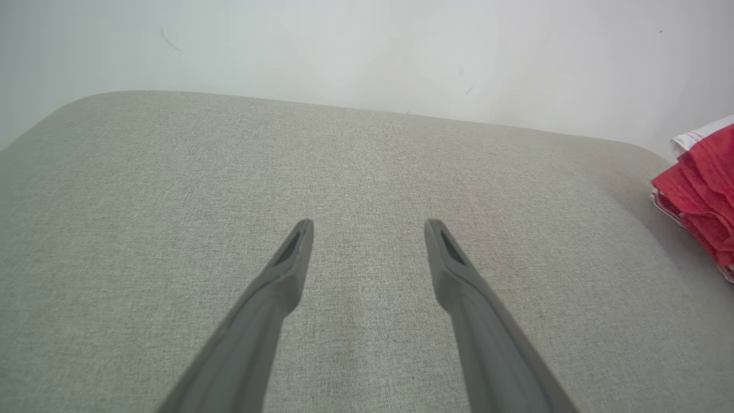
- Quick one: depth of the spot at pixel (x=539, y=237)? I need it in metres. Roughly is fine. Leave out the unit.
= 0.26
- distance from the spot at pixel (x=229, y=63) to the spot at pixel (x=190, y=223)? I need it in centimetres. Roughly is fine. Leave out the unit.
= 40
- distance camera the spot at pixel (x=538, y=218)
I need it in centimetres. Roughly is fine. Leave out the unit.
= 28
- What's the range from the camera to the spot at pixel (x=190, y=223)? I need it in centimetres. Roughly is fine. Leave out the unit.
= 21
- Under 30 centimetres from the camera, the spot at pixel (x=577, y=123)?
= No.
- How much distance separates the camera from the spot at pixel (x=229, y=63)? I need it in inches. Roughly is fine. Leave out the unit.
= 20
